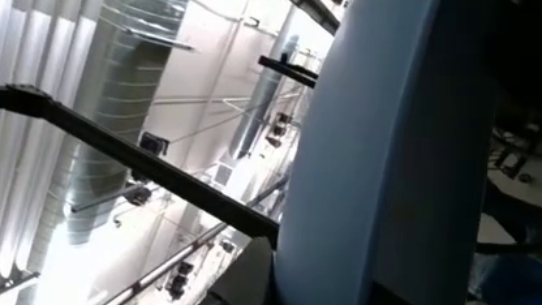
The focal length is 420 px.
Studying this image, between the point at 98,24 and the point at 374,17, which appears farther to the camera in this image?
the point at 98,24

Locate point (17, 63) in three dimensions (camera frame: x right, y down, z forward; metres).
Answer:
(-1.137, -0.401, 1.867)

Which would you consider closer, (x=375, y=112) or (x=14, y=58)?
(x=375, y=112)

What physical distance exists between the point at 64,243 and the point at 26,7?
1.71 meters

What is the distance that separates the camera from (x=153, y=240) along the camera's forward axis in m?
4.14

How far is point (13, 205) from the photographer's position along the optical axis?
7.868 feet

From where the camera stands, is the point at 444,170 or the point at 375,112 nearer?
the point at 375,112

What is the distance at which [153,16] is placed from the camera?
2684 mm

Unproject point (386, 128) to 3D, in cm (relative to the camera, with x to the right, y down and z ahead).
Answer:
(1.8, -0.4, 6.9)

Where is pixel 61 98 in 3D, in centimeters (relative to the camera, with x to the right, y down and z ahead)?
(-111.2, -28.8, 222.0)

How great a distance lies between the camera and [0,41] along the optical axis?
1.75m

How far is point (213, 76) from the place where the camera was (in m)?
4.09

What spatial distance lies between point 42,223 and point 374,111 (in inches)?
124.94

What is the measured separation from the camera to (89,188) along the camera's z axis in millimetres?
2858

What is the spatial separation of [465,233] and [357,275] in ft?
0.46

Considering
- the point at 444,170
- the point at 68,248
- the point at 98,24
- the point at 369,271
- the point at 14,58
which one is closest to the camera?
the point at 369,271

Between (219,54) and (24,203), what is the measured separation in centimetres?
223.4

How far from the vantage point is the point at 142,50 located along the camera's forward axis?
108.00 inches

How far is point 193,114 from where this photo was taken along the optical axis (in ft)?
13.63

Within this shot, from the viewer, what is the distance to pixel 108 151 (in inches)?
28.70

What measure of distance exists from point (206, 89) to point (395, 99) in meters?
4.14

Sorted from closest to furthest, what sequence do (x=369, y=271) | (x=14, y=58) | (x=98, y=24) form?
1. (x=369, y=271)
2. (x=14, y=58)
3. (x=98, y=24)

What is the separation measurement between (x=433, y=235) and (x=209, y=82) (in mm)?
4052
